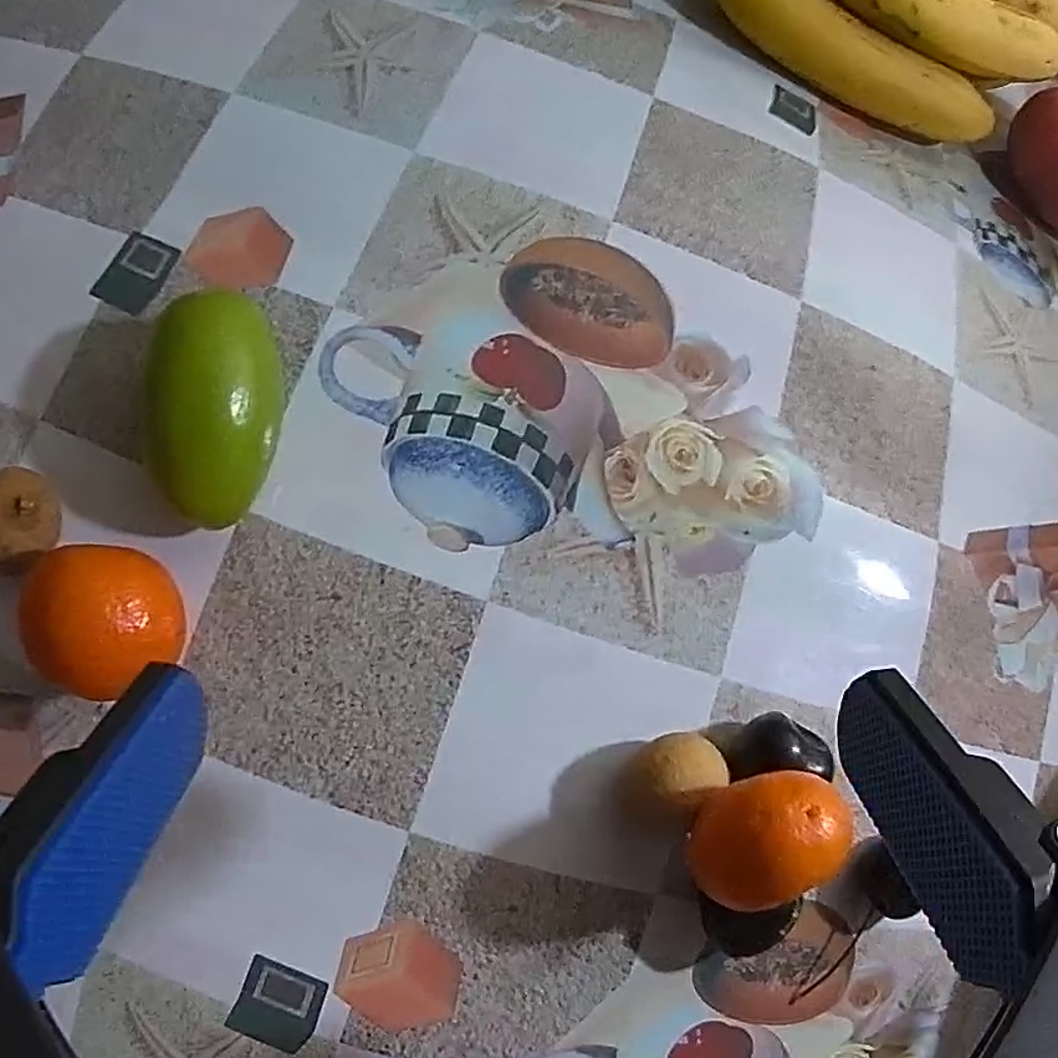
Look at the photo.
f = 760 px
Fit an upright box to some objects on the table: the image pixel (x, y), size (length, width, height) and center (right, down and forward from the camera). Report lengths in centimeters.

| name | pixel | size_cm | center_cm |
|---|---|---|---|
| green mango | [214, 394] | [5.0, 3.1, 3.2] | [-7.3, -2.5, 16.9] |

